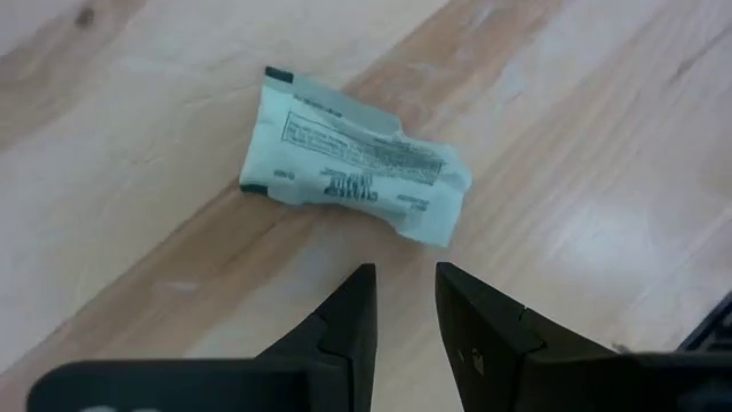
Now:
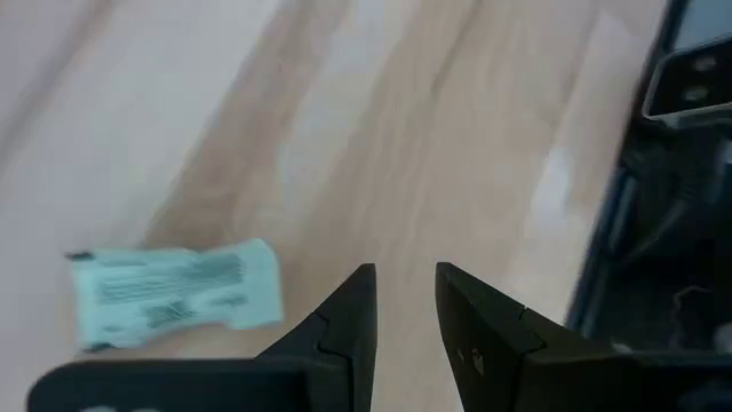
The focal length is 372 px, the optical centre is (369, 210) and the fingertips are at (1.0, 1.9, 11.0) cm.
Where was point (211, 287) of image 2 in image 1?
[398, 176]
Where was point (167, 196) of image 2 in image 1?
[387, 52]
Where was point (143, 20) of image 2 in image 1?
out of view
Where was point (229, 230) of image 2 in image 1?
[428, 121]
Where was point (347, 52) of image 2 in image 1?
out of view
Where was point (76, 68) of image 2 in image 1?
out of view
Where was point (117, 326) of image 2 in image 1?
[287, 172]
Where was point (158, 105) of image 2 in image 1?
out of view
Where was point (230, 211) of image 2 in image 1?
[438, 101]
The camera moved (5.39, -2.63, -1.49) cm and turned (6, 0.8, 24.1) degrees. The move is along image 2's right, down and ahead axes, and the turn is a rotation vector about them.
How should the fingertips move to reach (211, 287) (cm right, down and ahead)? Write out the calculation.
Match in image 1: (398, 176)
Lens distortion: small
Without the rotation = (398, 176) rotated by (-6, -0.8, -24.1) degrees = (385, 206)
Parallax in x = 385 − 211 = 174 px
Pixels from centre = 385 − 369 = 16 px
Depth = (focal length × move right − pixels from centre × move ahead) / parallax = (372 × 5.39 − 16 × (-1.49)) / 174 = (2005.08 − (-23.84)) / 174 = 2028.92 / 174 = 11.7 cm
Right of the camera = (x − centre x) × depth / focal length = (211 − 369) × 11.7 / 372 = -5.0 cm
Down from the camera = (y − centre y) × depth / focal length = (287 − 210) × 11.7 / 372 = 2.4 cm
Offset = (right, down, depth) − fingertips = (-5.0, 2.4, 11.7) − (1.0, 1.9, 11.0) = (-6.0, 0.5, 0.7) cm
Would closing now pinch that exact spot? no
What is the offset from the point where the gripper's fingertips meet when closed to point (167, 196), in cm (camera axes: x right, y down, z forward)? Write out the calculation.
Match in image 1: (387, 52)
Lens distortion: small
Without the rotation = (387, 52) rotated by (-6, -0.8, -24.1) degrees = (326, 102)
Parallax in x = 326 − 167 = 159 px
Pixels from centre = 326 − 369 = -43 px
Depth = (focal length × move right − pixels from centre × move ahead) / parallax = (372 × 5.39 − (-43) × (-1.49)) / 159 = (2005.08 − 64.07) / 159 = 1941.01 / 159 = 12.2 cm
Right of the camera = (x − centre x) × depth / focal length = (167 − 369) × 12.2 / 372 = -6.6 cm
Down from the camera = (y − centre y) × depth / focal length = (196 − 210) × 12.2 / 372 = -0.5 cm
Offset = (right, down, depth) − fingertips = (-6.6, -0.5, 12.2) − (1.0, 1.9, 11.0) = (-7.6, -2.4, 1.2) cm
Would closing now pinch that exact spot? no
